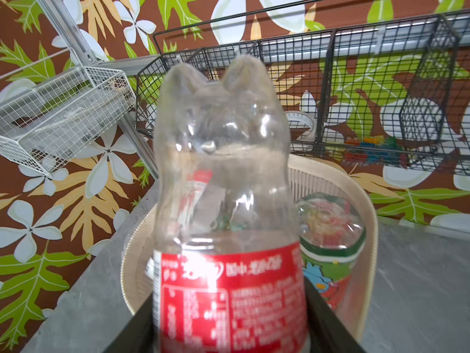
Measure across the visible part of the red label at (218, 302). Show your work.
Physical size ≈ 5.0 cm
Opposite edges: (155, 307), (304, 297)
Apparent size = √((304 - 155)² + (307 - 297)²) = 149 px
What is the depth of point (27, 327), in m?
0.514
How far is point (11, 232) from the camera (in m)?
0.461
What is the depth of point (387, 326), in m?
0.362
